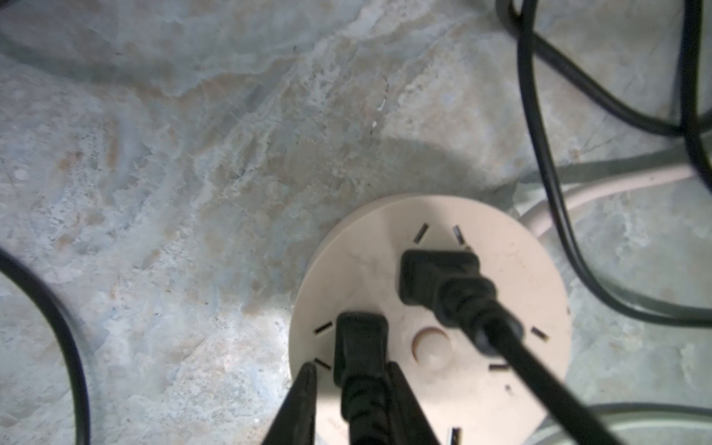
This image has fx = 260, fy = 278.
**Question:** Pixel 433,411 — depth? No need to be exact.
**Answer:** About 10 centimetres

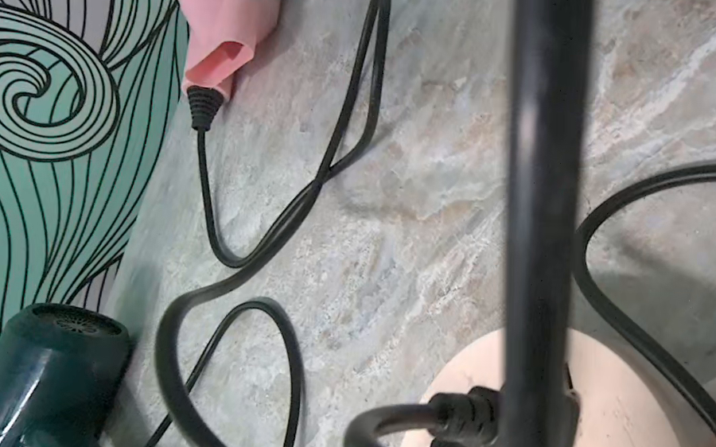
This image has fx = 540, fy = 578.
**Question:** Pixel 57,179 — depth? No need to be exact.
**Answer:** About 62 centimetres

